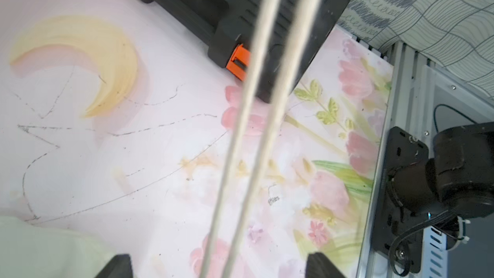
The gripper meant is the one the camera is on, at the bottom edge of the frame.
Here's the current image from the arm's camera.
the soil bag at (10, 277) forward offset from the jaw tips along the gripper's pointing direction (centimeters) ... 9.7
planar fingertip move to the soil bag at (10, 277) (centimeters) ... 19.7 to the left, 15.0 down
